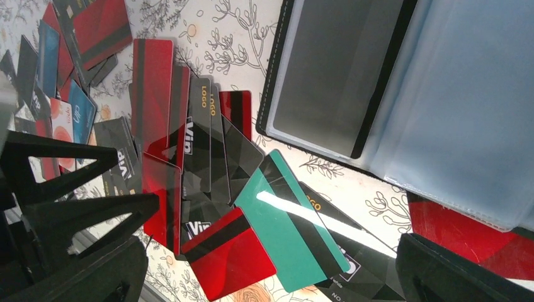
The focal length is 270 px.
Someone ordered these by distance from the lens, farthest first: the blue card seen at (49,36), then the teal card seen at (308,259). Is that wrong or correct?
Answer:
Correct.
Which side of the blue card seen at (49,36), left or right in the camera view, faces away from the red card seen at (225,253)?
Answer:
Left.
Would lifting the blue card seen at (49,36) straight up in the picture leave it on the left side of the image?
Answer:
Yes.
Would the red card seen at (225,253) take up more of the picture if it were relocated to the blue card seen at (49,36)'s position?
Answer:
No.
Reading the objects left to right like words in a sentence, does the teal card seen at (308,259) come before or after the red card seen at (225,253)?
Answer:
After.
